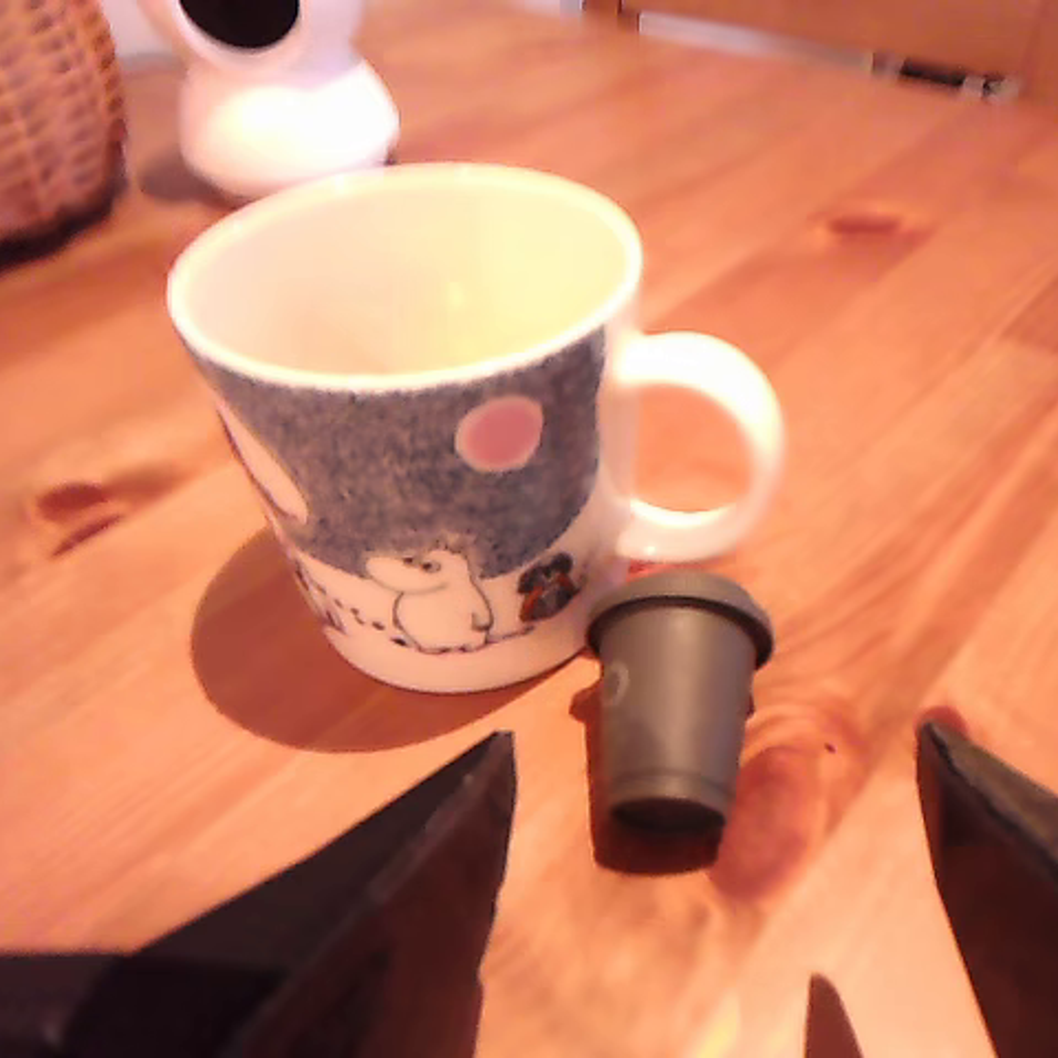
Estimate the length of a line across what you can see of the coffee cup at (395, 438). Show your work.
Physical size ≈ 7.2 cm
Edges: (264, 503), (635, 322)
Size in the image = √((635 - 264)² + (503 - 322)²) = 413 px
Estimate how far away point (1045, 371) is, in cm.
29.7
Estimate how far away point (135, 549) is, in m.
0.242
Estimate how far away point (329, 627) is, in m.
0.204
